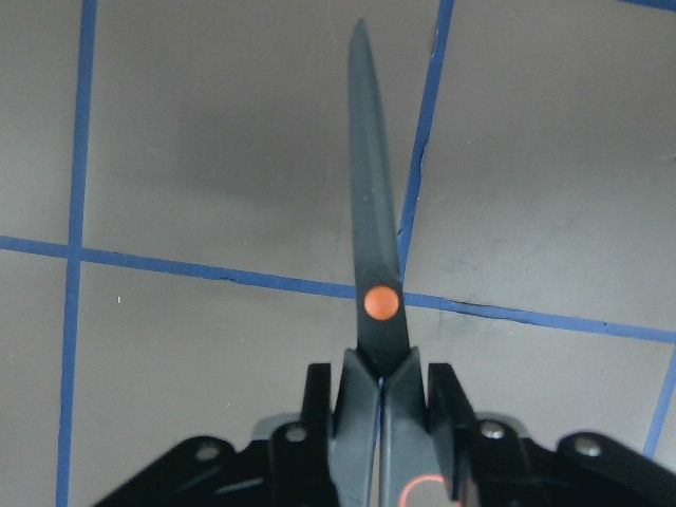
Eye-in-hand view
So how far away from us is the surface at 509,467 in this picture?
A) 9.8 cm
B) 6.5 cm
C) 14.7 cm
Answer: A
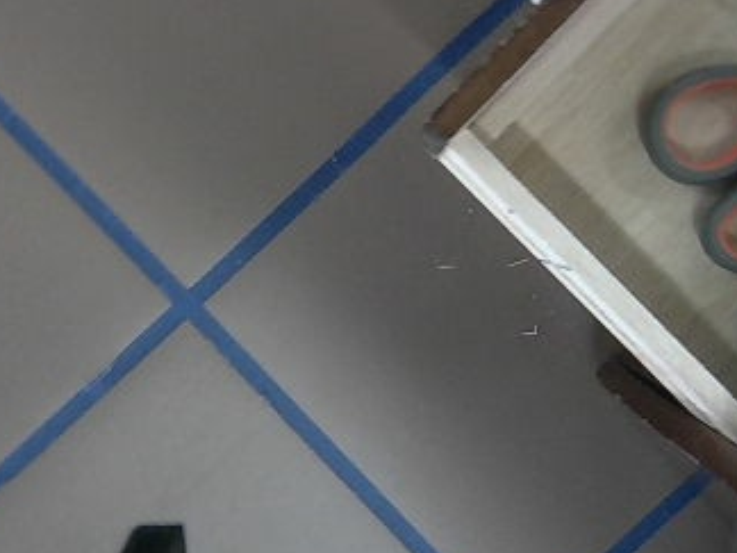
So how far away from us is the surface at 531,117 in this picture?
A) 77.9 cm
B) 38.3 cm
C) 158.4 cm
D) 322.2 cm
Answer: B
